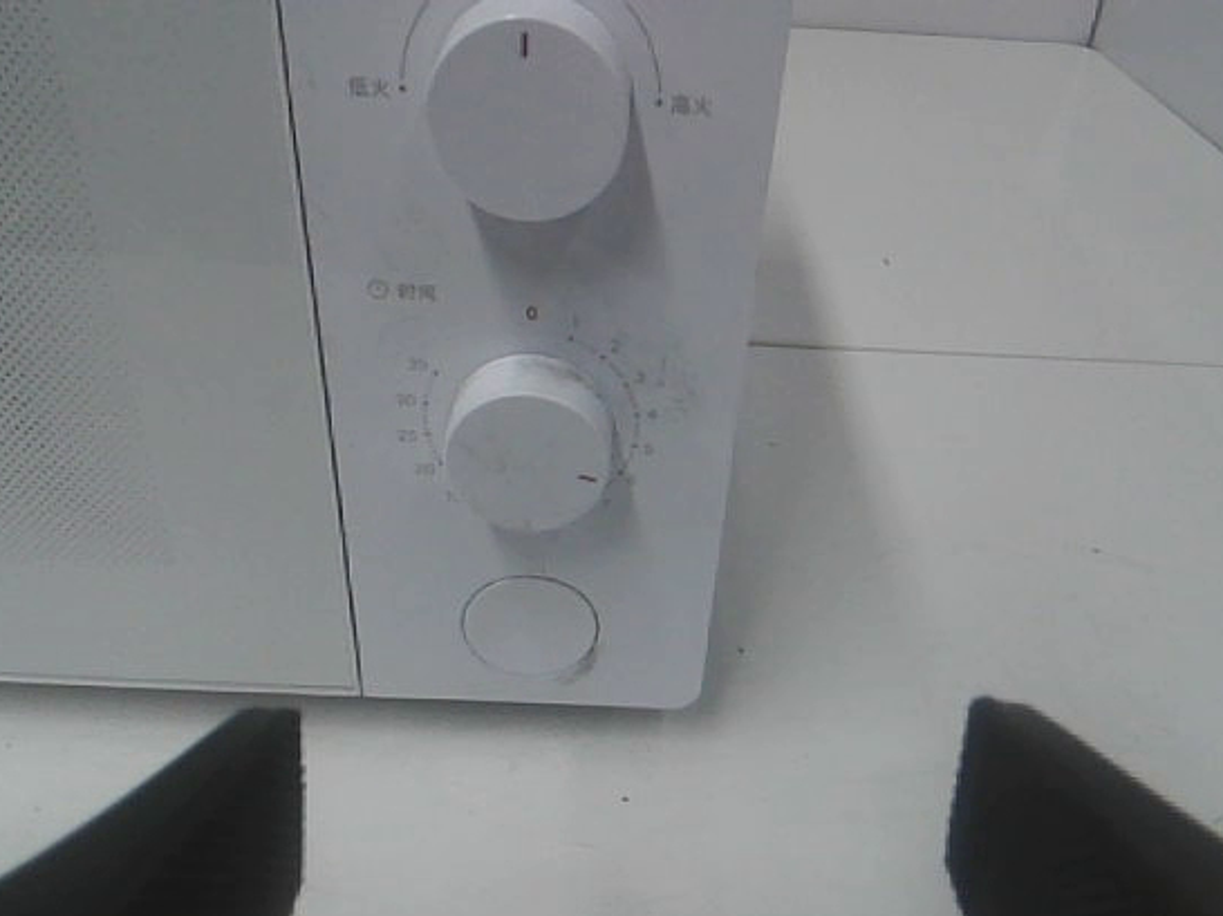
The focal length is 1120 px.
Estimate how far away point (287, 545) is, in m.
0.276
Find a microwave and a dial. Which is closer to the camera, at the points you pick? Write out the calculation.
Microwave: pixel (332, 312), depth ≈ 24.0 cm
Dial: pixel (527, 106), depth ≈ 19.9 cm
Depths: 19.9 < 24.0
Closer: dial
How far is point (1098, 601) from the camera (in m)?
0.390
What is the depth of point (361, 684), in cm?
30.4
